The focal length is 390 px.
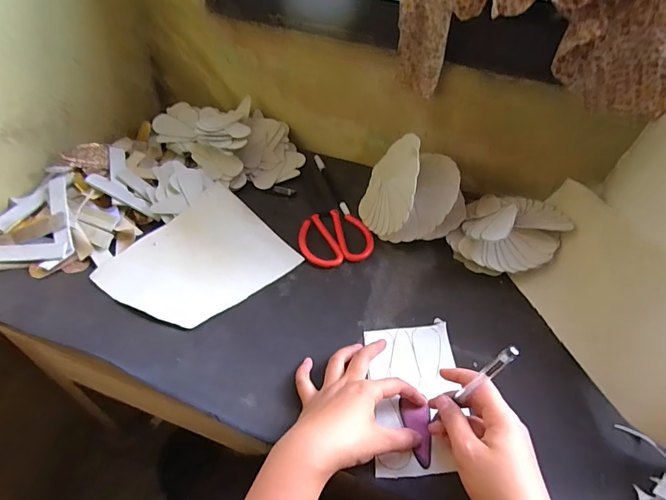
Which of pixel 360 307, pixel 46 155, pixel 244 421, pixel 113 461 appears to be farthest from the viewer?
pixel 113 461

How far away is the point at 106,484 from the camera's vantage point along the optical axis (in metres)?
0.767

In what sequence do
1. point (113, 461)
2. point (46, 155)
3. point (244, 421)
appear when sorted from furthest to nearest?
point (113, 461) → point (46, 155) → point (244, 421)

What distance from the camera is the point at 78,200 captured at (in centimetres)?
52.7

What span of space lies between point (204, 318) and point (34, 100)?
368 mm

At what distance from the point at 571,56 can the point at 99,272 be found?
621mm

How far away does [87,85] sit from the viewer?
22.59 inches

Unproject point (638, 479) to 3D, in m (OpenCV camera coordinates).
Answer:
(0.281, 0.211, 0.362)

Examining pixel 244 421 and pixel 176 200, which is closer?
pixel 244 421

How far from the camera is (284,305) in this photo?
1.542ft

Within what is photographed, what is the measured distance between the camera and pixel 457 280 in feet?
1.709

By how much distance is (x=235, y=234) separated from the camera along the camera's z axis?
1.689ft

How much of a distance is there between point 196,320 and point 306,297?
0.129 m

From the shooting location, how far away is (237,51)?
1.986ft

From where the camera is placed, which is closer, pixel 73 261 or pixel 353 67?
pixel 73 261

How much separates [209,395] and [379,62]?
0.476m

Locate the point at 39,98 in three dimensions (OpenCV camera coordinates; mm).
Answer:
(-382, -197, 511)

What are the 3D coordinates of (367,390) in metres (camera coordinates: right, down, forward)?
(0.031, 0.128, 0.359)

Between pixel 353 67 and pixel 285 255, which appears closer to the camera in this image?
pixel 285 255

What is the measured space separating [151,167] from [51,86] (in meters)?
0.153

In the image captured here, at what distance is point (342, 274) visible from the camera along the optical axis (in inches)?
19.96

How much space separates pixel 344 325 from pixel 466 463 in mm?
196

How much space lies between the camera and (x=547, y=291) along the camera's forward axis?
0.492 m
